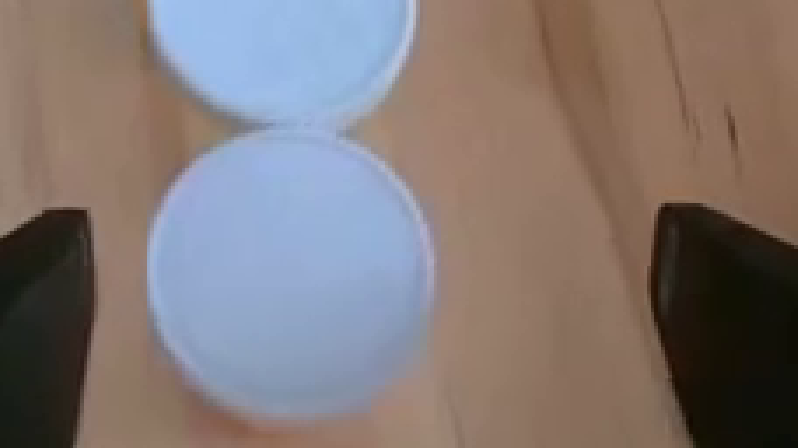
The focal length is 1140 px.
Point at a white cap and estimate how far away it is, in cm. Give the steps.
Position in the image: (295, 264)
Opposite edges: (290, 131), (290, 421)
Span in the image = 421 − 131 = 290 px
Real span ≈ 2.6 cm
Distance from the camera = focal length × real span ÷ span in the image = 1140 × 2.6 ÷ 290 = 10.2 cm
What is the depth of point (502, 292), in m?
0.158
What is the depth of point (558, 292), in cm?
15.8
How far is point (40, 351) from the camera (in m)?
0.087
